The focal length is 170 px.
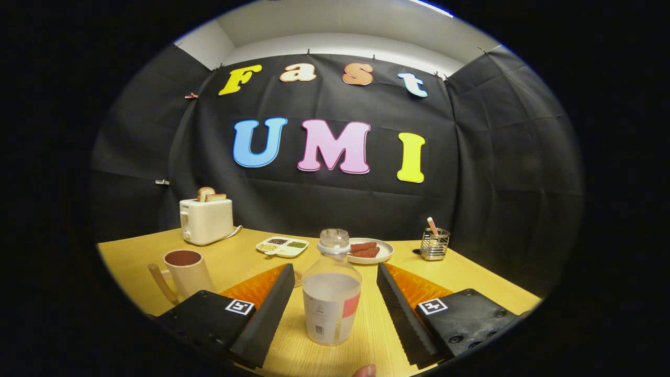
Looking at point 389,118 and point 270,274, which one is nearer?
point 270,274

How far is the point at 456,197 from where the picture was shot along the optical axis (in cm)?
82.0

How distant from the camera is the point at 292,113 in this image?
2.628 feet

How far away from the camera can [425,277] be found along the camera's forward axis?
0.349 m

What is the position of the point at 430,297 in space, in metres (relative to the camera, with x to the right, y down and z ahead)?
(0.057, 0.074, 0.078)

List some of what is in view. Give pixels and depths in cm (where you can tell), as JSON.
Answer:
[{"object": "bottle", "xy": [332, 293]}, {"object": "round coaster", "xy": [298, 278]}, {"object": "plate", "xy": [386, 251]}, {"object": "cream cup", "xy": [187, 271]}, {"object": "wire holder", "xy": [435, 244]}, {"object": "white toaster", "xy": [206, 220], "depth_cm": 44.4}]

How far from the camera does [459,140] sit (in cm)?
81.4

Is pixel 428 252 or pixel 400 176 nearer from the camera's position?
pixel 428 252

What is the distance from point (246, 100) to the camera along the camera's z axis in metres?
0.796

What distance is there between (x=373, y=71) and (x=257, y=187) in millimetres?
1080

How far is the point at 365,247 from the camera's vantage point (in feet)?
1.812

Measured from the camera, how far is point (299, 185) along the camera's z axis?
806 mm

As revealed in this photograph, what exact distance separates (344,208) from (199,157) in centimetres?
98.2

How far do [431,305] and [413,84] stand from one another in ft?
4.105

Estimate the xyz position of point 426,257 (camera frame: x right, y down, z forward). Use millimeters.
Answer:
(269, 222, 450)

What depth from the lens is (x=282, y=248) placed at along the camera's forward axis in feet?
1.471

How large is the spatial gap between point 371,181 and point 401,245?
37.0 cm

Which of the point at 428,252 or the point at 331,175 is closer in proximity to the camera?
the point at 428,252
